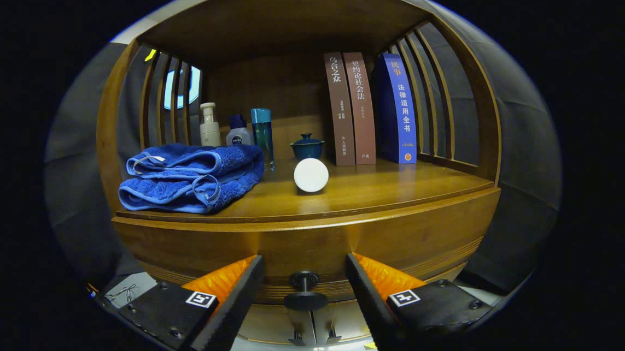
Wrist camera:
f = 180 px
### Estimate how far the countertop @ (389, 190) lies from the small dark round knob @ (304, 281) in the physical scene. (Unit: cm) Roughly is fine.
About 13 centimeters

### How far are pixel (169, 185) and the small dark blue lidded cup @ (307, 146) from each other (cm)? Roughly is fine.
About 27 centimeters

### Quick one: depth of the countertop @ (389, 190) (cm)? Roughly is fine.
About 18 centimeters

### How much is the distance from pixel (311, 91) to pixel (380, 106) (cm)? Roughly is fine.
About 20 centimeters

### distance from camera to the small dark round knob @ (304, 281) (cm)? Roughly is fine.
About 12 centimeters

